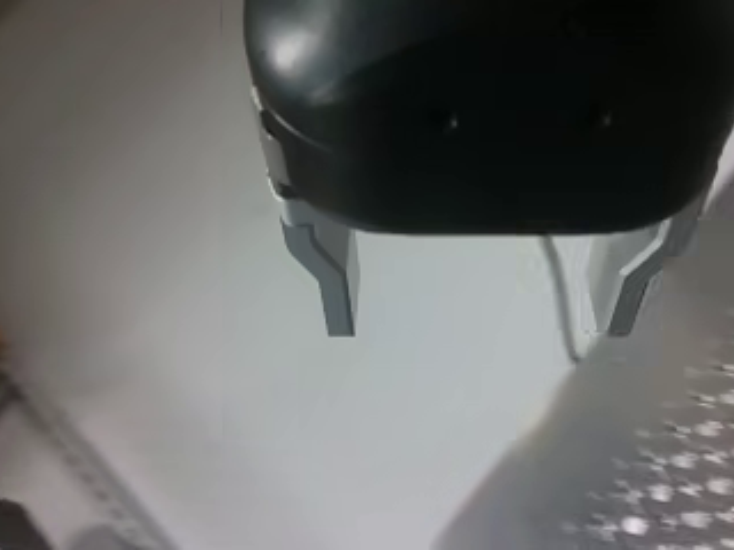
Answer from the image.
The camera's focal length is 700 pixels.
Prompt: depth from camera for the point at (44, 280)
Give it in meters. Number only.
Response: 1.515

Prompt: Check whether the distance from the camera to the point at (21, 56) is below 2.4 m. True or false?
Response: True

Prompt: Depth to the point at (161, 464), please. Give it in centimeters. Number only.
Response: 123.0

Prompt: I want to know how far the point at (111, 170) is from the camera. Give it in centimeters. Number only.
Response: 159.8

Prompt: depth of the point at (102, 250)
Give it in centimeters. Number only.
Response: 149.7

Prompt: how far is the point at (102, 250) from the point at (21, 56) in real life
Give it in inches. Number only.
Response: 29.3

